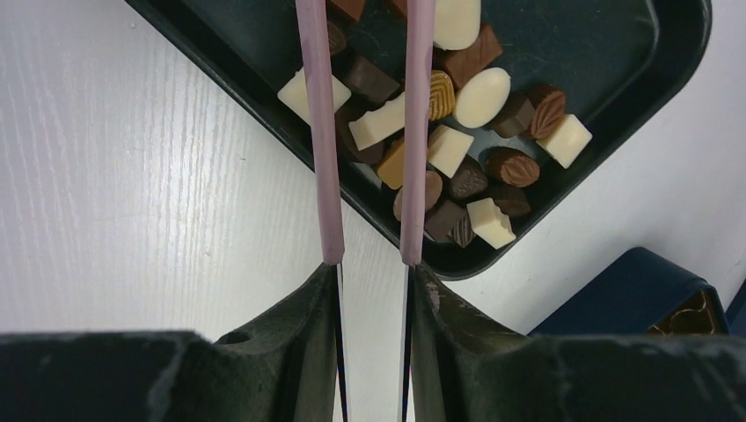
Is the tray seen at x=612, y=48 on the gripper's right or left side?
right
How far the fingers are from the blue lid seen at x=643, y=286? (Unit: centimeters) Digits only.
26.9
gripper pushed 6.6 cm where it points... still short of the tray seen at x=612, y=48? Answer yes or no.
Yes
